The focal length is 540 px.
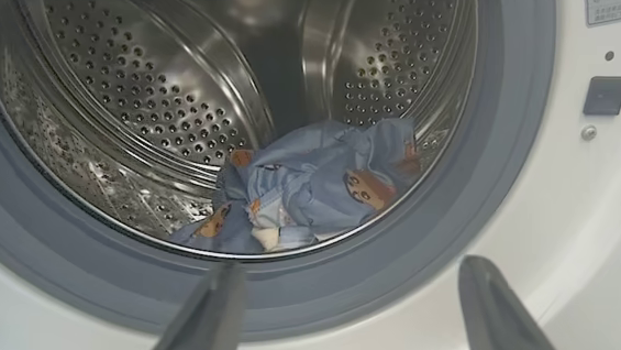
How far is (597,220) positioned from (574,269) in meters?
0.04

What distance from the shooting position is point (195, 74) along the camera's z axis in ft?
2.06

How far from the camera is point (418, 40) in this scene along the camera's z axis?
620 mm

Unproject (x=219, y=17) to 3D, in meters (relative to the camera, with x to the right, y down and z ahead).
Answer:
(-0.095, -0.165, 0.585)

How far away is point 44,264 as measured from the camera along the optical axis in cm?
31.4

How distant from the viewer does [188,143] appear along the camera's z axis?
0.67 meters

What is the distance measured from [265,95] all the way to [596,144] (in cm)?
40.6

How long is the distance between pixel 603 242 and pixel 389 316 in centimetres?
14.3

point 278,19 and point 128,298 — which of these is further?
point 278,19

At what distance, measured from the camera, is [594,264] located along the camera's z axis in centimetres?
32.3

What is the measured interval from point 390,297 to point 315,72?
13.55 inches

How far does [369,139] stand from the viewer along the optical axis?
0.47m

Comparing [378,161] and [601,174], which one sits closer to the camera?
[601,174]

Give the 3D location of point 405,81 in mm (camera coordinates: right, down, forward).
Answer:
(111, -109, 639)

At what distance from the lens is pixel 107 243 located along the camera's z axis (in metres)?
0.37

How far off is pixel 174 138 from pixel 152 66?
3.46 inches

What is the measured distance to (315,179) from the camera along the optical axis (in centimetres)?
45.2

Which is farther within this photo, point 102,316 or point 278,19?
point 278,19

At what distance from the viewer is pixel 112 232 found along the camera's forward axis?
0.39m

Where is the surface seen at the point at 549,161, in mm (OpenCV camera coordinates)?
(139, -8, 306)

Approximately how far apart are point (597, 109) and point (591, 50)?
0.04 metres
